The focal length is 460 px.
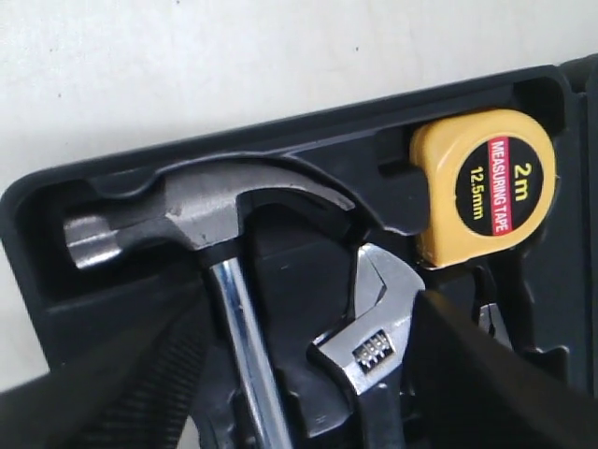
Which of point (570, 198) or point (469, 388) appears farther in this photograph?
point (570, 198)

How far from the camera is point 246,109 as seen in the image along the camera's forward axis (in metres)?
0.178

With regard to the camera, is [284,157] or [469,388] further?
[284,157]

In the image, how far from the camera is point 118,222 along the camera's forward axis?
5.83 inches

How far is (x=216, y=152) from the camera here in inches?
5.83

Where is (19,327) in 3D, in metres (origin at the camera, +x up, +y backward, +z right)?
(-0.044, -0.168, -0.101)

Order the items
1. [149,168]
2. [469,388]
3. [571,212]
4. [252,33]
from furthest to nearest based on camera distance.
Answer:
[571,212] > [252,33] > [149,168] > [469,388]

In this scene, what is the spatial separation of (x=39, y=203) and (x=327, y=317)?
0.351 ft

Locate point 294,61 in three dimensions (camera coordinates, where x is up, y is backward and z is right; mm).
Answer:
(56, -181, -1)

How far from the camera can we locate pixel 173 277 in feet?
0.507

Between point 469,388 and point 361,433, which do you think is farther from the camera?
point 361,433

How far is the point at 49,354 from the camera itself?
14.5 cm

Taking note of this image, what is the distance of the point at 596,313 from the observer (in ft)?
0.727

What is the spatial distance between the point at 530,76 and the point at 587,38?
68mm

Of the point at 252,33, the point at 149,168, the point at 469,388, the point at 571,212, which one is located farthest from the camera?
the point at 571,212

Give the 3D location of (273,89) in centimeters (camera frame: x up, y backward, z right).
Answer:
(4.5, -18.0, -1.0)

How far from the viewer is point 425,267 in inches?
7.46

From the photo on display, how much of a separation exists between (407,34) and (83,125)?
0.132 m

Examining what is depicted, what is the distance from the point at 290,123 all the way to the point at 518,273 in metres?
0.124

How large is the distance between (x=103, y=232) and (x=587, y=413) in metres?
0.133

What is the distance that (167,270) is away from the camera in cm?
15.4

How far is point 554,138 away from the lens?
0.627 feet

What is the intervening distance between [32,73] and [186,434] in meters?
0.135
